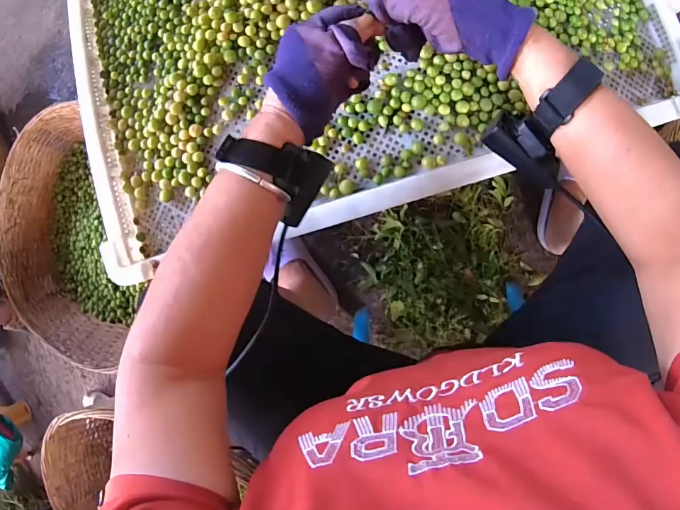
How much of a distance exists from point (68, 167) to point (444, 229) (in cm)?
82.0

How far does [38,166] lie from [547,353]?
1.029 meters

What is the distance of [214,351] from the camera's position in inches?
12.18

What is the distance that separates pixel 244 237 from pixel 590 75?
281 mm

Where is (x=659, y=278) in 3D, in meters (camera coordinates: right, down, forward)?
(0.233, 0.023, 0.254)

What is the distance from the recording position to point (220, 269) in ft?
0.991

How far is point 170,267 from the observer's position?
0.983 feet

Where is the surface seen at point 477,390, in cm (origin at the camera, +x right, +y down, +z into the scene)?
(8.9, 8.8, 26.2)

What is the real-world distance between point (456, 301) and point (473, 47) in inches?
21.96

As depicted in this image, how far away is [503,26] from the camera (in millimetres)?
262

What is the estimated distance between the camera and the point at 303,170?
35.0 centimetres

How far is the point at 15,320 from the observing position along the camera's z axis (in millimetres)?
912

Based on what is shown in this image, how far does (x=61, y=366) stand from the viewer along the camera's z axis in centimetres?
99.9

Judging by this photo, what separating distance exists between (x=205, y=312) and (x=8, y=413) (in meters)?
1.214

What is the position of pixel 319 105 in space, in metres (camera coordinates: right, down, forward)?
(-0.016, -0.117, 0.326)

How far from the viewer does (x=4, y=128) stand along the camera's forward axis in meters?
0.952

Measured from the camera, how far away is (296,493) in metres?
0.220
